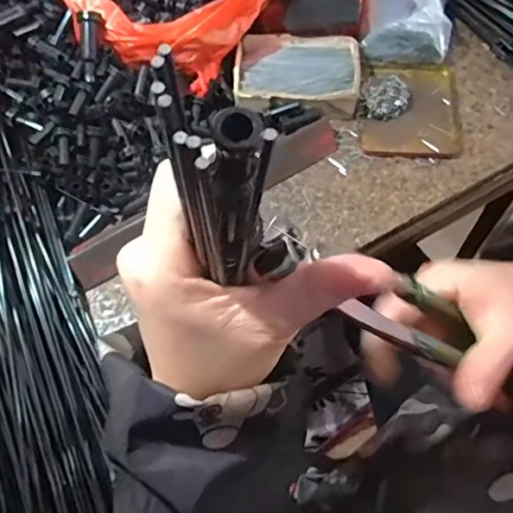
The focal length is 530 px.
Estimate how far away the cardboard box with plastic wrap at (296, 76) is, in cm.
56.9
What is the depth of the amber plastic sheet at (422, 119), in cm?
56.5
